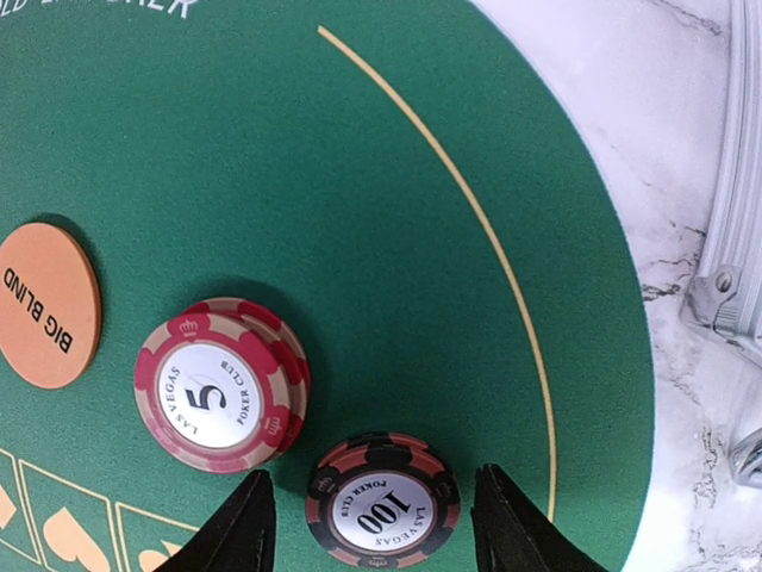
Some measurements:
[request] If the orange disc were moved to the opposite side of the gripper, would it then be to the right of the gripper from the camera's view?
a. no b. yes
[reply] b
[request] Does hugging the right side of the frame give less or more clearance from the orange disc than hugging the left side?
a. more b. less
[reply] a
